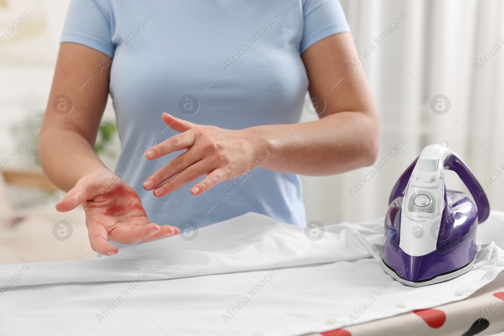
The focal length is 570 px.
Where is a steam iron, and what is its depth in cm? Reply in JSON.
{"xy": [432, 221], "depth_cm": 76.4}
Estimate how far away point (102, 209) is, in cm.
83.3
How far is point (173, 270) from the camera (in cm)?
79.9
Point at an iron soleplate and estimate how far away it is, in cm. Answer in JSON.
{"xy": [430, 280], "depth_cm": 76.5}
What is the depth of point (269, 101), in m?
1.03
